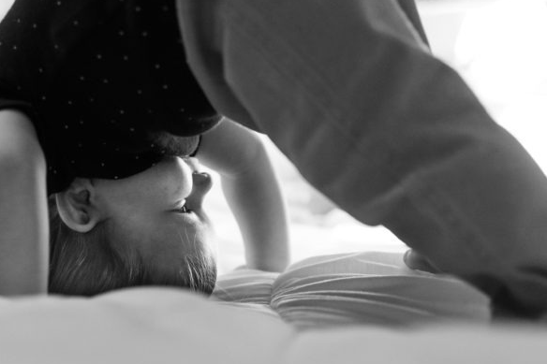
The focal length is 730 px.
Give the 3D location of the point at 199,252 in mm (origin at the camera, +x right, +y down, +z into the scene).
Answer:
(-81, 77, 814)

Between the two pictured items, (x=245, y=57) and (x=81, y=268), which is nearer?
(x=245, y=57)

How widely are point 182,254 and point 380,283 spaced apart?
0.23 m

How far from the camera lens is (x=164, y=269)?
0.79 meters

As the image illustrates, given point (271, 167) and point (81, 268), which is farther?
point (271, 167)

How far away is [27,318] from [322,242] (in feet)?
3.11

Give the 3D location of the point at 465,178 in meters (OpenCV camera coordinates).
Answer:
(0.11, 0.00, 0.41)

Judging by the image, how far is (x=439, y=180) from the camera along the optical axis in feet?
1.37

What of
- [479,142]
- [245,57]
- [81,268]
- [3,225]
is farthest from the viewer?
[81,268]

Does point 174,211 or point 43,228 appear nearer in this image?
point 43,228

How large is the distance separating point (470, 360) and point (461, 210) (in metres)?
0.14

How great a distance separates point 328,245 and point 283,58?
78 cm

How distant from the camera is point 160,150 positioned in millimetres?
805

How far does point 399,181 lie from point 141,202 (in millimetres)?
432

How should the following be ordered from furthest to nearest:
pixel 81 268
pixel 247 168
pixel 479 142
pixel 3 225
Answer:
1. pixel 247 168
2. pixel 81 268
3. pixel 3 225
4. pixel 479 142

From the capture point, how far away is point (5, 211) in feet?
2.07

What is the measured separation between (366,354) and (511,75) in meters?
1.31

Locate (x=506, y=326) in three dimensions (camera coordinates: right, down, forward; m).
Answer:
(0.11, 0.07, 0.34)

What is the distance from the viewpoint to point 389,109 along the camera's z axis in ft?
1.47

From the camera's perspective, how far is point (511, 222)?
15.6 inches

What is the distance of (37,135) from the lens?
2.34ft

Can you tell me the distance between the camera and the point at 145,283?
79 cm

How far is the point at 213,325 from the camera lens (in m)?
0.35
